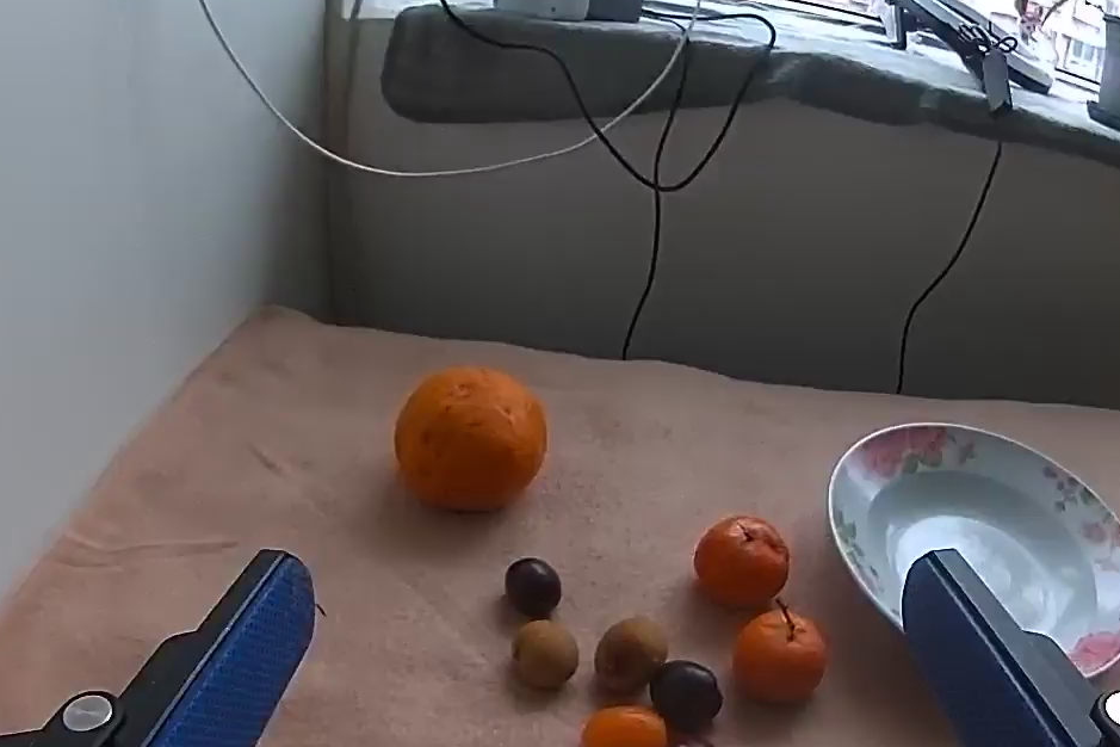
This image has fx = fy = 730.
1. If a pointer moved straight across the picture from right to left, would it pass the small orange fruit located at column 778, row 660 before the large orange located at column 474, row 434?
yes
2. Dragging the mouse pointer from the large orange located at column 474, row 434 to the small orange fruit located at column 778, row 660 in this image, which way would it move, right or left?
right
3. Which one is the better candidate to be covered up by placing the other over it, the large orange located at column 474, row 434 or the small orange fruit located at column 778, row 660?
the small orange fruit
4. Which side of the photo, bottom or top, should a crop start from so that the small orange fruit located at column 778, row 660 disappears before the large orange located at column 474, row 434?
bottom
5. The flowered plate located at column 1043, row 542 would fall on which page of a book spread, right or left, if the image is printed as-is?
right
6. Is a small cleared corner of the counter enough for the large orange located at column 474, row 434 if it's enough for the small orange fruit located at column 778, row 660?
no
